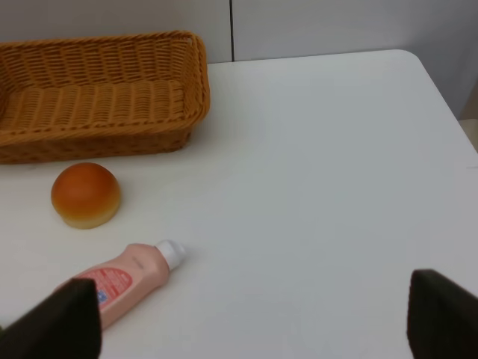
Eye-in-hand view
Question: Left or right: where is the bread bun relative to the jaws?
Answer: Left

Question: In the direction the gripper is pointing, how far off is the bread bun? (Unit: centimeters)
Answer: Approximately 31 cm

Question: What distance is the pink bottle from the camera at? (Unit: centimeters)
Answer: Approximately 39 cm

